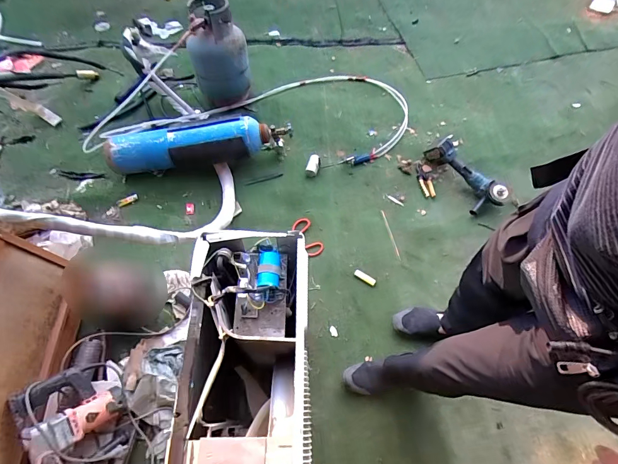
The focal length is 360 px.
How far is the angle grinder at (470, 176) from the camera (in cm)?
149.8
